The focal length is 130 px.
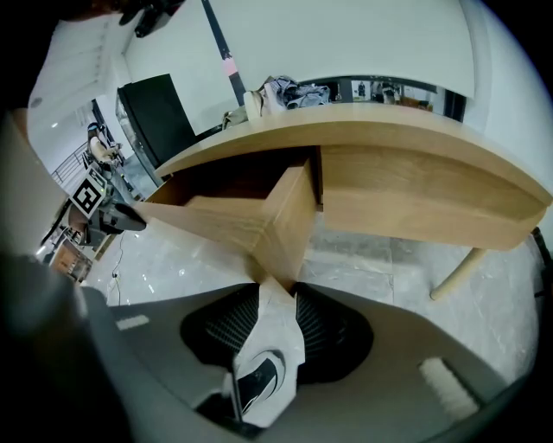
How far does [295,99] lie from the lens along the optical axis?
0.592m

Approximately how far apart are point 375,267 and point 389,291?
9.2cm

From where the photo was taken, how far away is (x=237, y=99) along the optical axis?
0.845 meters

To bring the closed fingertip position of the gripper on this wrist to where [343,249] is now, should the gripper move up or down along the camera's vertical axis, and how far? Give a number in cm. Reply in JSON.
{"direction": "down", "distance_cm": 6.3}

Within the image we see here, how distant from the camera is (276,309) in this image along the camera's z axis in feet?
1.237

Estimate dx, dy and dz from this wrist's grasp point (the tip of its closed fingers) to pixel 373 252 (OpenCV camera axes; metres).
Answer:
(0.355, 0.070, 0.301)

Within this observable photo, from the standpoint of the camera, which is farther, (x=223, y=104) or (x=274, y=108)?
(x=223, y=104)

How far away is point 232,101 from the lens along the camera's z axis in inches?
33.89

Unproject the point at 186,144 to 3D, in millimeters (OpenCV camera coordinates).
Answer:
(-674, -545, 757)

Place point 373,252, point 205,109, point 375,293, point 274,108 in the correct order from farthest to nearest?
point 205,109 > point 274,108 > point 373,252 > point 375,293

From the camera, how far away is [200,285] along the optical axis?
491 mm

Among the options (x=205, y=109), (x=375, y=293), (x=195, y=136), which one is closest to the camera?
(x=375, y=293)

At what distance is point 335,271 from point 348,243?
12.1cm

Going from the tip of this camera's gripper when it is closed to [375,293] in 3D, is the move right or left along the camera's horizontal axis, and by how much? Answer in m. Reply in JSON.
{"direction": "right", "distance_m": 0.316}

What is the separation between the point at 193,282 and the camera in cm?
50.5

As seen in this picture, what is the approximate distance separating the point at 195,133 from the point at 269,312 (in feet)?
5.966

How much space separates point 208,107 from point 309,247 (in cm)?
149.7

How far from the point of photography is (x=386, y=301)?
297 mm

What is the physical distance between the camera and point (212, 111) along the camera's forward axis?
37.99 inches

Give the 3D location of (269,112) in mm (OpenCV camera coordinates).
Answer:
(-61, -688, 711)

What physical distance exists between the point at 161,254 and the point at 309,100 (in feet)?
4.458

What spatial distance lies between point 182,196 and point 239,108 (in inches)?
36.90

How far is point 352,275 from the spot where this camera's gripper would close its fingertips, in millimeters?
406

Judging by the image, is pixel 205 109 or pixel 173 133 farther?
pixel 205 109

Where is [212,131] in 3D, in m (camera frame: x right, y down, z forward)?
(-0.712, -0.951, 1.171)

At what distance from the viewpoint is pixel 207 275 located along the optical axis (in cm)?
51.0
